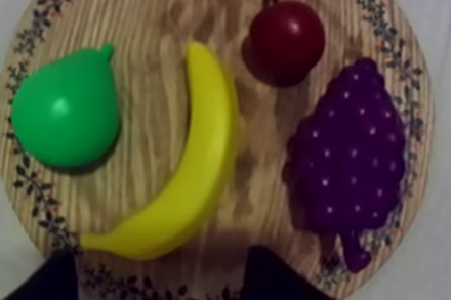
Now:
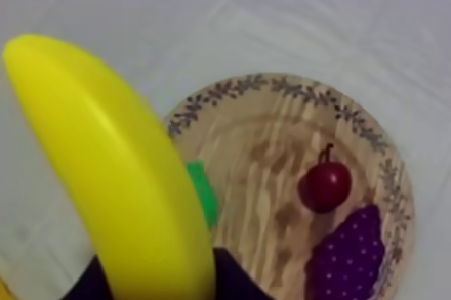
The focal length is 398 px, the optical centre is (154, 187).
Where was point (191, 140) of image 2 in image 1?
[65, 29]
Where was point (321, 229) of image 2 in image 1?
[293, 112]
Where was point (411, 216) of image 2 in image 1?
[422, 68]
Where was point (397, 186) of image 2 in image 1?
[391, 29]
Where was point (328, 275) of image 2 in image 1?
[324, 182]
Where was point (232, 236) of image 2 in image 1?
[156, 150]
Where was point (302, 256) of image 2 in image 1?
[274, 158]
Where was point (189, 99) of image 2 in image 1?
out of view
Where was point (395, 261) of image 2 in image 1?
[415, 139]
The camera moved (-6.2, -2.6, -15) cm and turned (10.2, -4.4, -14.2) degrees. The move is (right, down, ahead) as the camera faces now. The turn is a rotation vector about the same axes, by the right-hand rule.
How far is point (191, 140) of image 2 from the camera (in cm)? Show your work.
Match in image 1: (65, 29)
Lens distortion: too large to triangulate
Depth ~ 44.9 cm
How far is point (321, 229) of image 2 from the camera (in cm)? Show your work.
Match in image 1: (293, 112)
Lens distortion: too large to triangulate
Depth ~ 40.6 cm
